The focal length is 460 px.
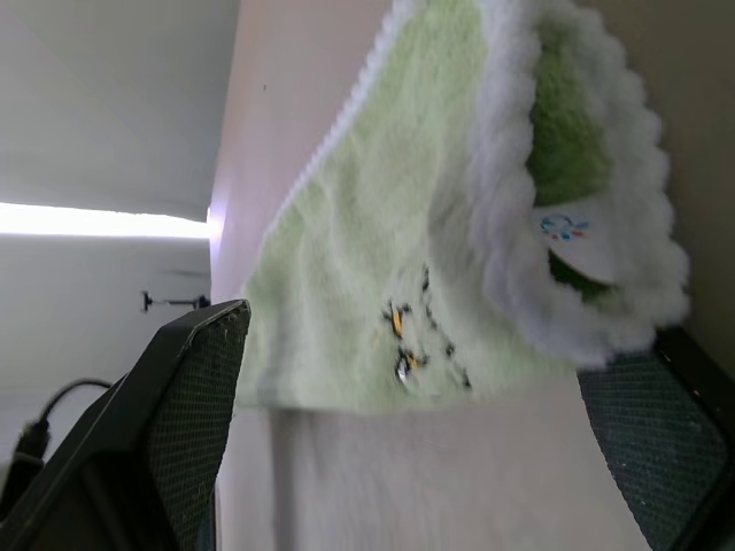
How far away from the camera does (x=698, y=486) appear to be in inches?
2.39

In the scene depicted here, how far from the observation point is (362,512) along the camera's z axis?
0.640ft

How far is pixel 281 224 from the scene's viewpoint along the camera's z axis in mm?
243

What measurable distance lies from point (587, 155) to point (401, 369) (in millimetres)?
79

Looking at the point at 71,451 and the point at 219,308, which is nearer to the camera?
the point at 71,451

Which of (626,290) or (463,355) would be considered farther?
(463,355)

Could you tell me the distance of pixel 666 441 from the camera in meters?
0.07

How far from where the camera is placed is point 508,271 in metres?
0.07

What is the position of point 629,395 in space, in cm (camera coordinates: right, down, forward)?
(4.2, 1.9, 7.0)

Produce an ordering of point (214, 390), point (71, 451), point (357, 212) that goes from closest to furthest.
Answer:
point (71, 451), point (214, 390), point (357, 212)

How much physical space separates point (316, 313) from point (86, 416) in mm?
131

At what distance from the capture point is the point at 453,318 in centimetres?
8.0

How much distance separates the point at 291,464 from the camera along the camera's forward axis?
289 millimetres

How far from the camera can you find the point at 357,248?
15.8 centimetres

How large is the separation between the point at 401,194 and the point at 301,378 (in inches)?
5.09

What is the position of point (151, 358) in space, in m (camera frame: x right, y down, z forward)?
(-0.032, 0.013, 0.068)

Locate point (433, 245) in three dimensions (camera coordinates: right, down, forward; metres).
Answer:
(0.013, -0.005, 0.082)

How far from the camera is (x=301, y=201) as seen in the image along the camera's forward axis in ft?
0.71

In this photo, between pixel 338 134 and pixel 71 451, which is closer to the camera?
pixel 71 451

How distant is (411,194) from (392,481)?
0.354 feet

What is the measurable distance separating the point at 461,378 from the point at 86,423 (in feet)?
0.25

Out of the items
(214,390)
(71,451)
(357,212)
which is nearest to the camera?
(71,451)

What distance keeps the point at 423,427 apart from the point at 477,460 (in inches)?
0.78
